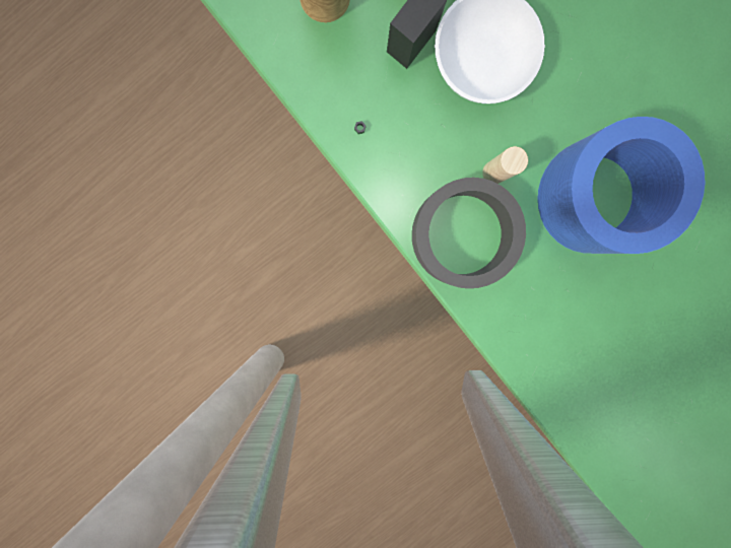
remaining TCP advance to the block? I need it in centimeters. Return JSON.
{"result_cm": 21.9}
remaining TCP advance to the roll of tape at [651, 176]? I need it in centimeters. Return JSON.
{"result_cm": 18.9}
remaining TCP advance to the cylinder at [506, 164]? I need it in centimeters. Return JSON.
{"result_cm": 17.7}
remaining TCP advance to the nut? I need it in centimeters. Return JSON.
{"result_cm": 23.0}
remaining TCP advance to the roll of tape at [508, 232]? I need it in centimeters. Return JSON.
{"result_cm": 18.0}
